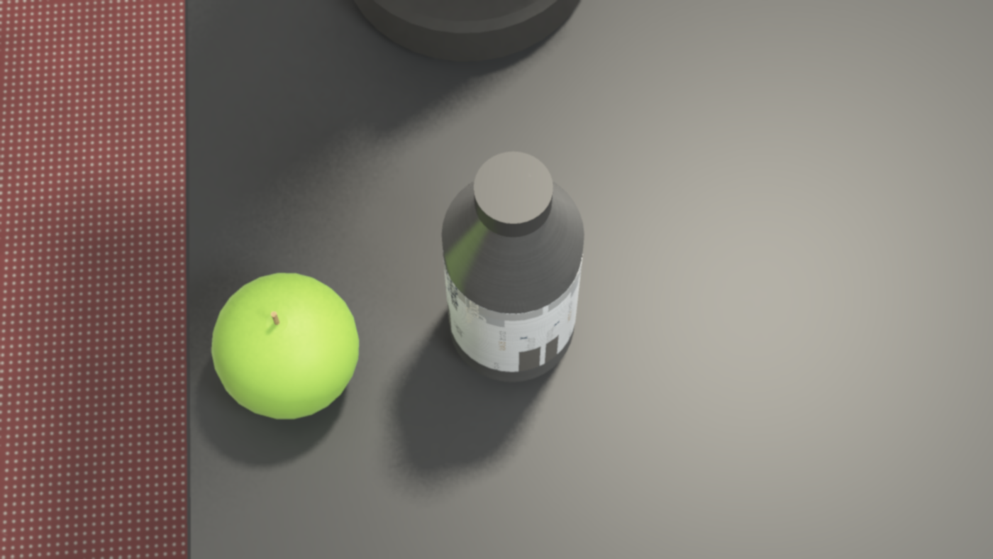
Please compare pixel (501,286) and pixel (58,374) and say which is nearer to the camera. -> pixel (501,286)
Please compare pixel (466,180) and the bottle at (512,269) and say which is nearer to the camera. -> the bottle at (512,269)
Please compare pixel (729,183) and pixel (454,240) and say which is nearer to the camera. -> pixel (454,240)
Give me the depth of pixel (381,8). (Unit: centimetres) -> 78.3cm
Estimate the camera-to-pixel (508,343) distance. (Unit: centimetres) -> 69.5cm
